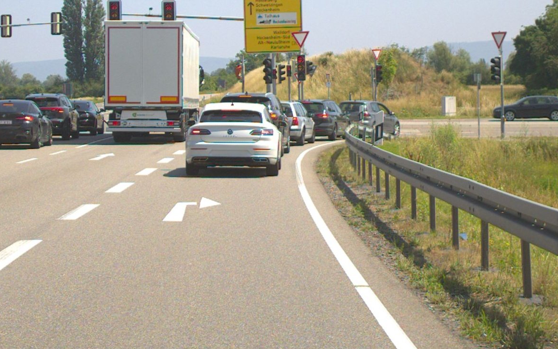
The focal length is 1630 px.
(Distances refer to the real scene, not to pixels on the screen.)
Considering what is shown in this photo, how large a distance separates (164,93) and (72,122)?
5.09 meters

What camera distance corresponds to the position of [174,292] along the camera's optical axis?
1279cm

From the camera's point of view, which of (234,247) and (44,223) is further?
(44,223)

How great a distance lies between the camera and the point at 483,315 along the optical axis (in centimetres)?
1153

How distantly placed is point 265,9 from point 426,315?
63.4 meters

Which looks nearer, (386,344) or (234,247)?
(386,344)

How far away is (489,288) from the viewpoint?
1299 cm

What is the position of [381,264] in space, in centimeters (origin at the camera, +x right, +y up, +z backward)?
(95, -82, -1521)

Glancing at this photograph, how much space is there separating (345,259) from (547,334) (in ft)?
16.4

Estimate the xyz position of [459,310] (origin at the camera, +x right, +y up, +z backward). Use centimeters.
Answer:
(129, -97, -1179)

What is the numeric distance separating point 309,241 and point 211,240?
106cm

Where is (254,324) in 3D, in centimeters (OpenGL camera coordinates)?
(-17, -100, -1105)

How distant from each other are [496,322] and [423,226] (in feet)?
27.6

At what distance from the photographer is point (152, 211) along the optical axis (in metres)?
21.6

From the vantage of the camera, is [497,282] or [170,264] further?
[170,264]

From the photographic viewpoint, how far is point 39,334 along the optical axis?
10.5 metres

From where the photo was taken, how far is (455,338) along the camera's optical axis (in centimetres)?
1056

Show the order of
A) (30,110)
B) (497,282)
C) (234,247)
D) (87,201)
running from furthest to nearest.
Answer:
1. (30,110)
2. (87,201)
3. (234,247)
4. (497,282)

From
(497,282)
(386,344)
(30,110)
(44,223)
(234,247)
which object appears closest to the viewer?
(386,344)

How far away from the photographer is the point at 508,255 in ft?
52.8

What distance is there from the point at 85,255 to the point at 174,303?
3.50m

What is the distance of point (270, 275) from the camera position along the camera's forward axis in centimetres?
1409

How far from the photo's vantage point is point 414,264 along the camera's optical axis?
15008mm
